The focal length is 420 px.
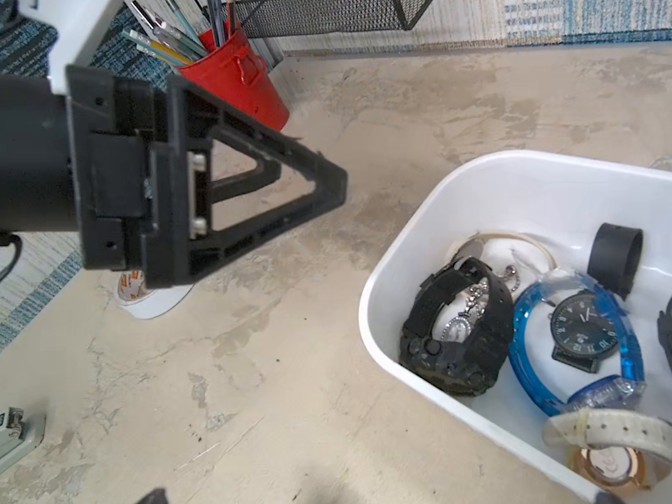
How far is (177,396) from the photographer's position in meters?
0.373

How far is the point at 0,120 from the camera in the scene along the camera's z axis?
164 mm

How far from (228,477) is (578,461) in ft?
0.757

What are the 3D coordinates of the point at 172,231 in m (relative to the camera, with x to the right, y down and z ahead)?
(-0.056, -0.006, 0.155)

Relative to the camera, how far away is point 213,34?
1.868 ft

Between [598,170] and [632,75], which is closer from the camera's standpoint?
[598,170]

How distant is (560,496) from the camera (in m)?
0.205

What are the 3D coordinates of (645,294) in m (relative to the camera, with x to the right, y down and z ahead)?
(0.193, 0.025, 0.243)

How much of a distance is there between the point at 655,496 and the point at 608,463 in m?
0.023

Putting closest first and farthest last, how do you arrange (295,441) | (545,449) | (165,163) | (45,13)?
(165,163) → (45,13) → (545,449) → (295,441)

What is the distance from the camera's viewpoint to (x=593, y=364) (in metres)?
0.229

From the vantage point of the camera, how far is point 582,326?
0.792 feet

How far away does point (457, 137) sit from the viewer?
1.383ft

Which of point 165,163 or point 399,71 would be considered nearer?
point 165,163

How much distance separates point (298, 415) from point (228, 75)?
0.391 metres

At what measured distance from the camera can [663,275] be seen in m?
0.244

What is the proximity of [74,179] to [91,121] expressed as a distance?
1.9 centimetres

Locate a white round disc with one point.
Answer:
(147, 301)
